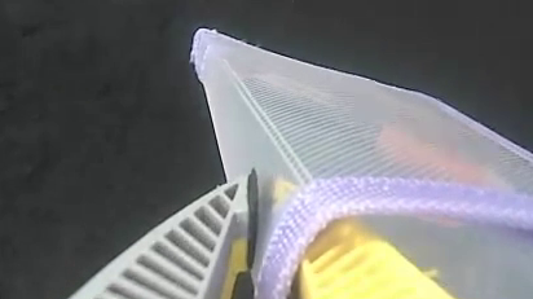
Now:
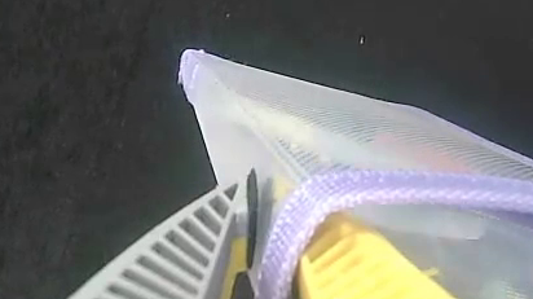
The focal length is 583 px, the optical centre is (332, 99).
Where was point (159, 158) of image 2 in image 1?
[158, 198]
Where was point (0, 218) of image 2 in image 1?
[3, 257]
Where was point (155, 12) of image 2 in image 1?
[155, 60]
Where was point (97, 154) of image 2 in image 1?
[98, 195]
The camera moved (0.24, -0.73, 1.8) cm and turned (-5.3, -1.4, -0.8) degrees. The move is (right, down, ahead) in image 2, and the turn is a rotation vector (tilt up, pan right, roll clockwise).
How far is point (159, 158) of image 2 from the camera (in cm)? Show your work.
Match in image 1: (158, 198)
Lens distortion: small
Without the rotation = (158, 198) rotated by (5.3, 1.4, 0.8) degrees = (174, 140)
Shift in y = 140 - 158 = -18 px
Pixels from centre = 140 - 99 = 41 px
Depth = (focal length × move down - pixels from centre × move ahead) / shift = (583 × (-0.73) - 41 × 1.8) / (-18) = (-425.59 - 73.8) / (-18) = -499.39 / (-18) = 27.7 cm
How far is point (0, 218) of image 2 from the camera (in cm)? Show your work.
Match in image 1: (3, 257)
Lens distortion: small
Without the rotation = (3, 257) rotated by (5.3, 1.4, 0.8) degrees = (26, 194)
Shift in x = 26 - 0 = 26 px
Pixels from centre = 26 - 332 = -306 px
Depth = (focal length × move right - pixels from centre × move ahead) / shift = (583 × 0.24 - (-306) × 1.8) / 26 = (139.92 - (-550.8)) / 26 = 690.72 / 26 = 26.6 cm
